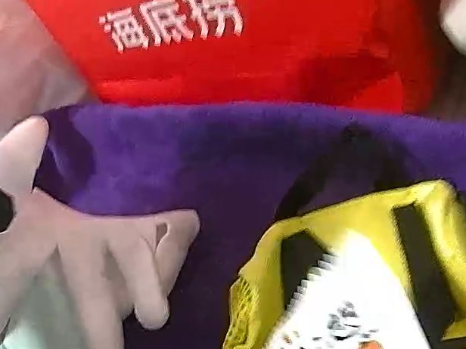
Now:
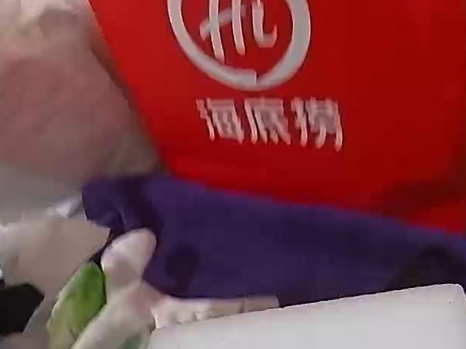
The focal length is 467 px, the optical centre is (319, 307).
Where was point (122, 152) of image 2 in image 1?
[51, 87]
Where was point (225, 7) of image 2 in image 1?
out of view
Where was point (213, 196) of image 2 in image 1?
[134, 113]
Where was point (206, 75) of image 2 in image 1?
out of view
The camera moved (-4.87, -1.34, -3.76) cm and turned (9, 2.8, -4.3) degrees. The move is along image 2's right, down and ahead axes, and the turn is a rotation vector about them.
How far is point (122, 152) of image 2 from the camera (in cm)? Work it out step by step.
Same point in image 1: (51, 87)
Lens distortion: too large to triangulate
Estimated depth: about 32.9 cm
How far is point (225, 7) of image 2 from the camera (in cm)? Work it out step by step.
Same point in image 1: out of view, so can't triangulate
Estimated depth: about 19.6 cm
